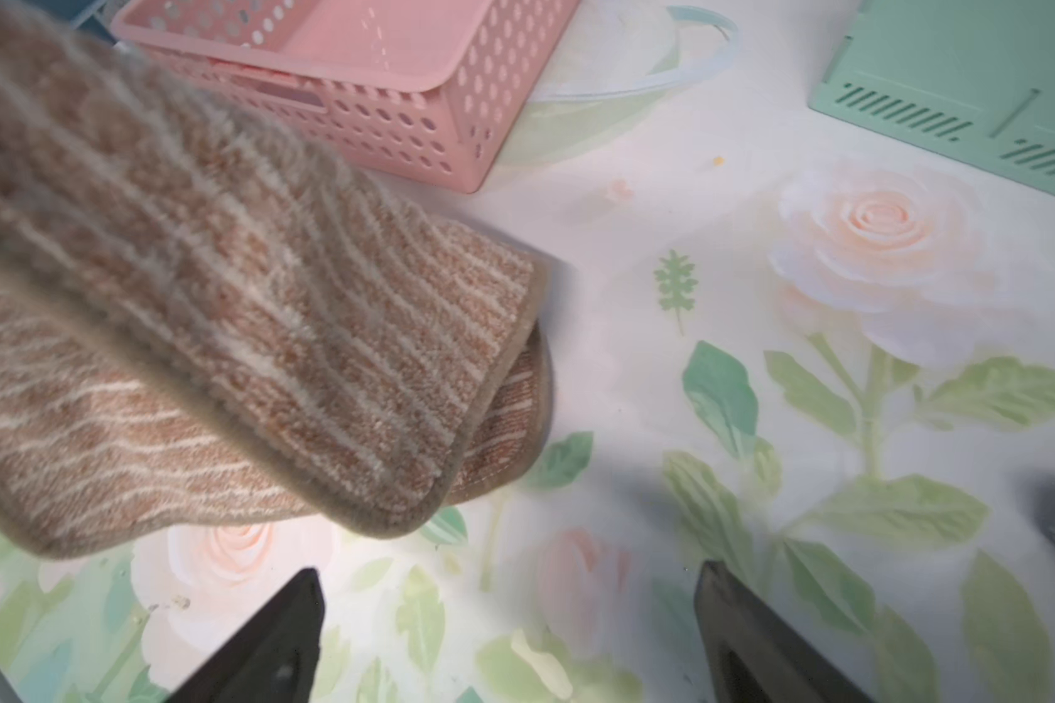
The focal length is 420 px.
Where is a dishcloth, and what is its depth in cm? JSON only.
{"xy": [192, 332], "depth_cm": 10.9}
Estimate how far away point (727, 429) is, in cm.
19.7
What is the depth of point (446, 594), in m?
0.19
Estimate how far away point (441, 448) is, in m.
0.17
